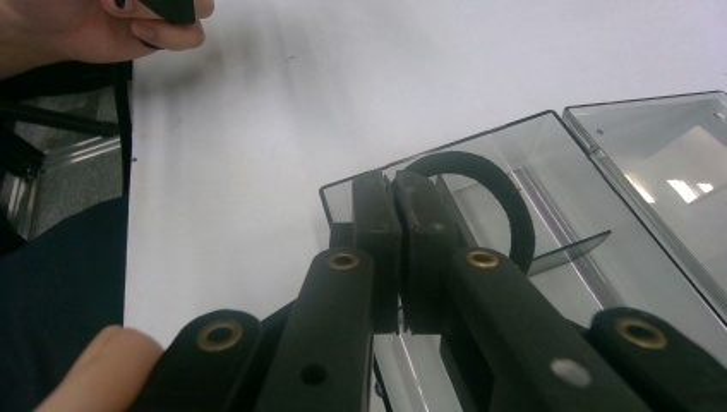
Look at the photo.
distance camera the box at <600, 258>
Use meters. Return JSON. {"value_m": 0.187}
distance camera the spot at pixel <626, 112>
Use meters. Return JSON. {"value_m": 0.229}
distance camera the spot at pixel <110, 109>
Use meters. Return JSON. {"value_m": 1.278}
distance camera the spot at pixel <160, 182>
Use meters. Return JSON. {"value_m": 0.251}
